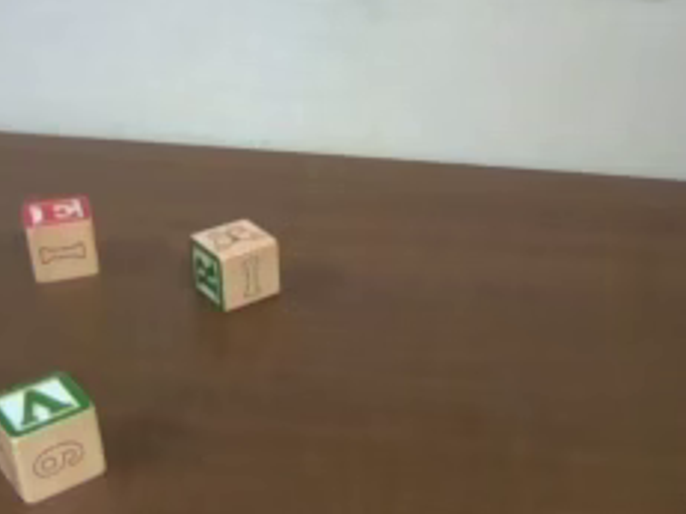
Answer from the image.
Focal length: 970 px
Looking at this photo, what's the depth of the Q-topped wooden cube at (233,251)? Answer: 0.450 metres.
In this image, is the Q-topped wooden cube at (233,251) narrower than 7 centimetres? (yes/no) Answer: Yes.
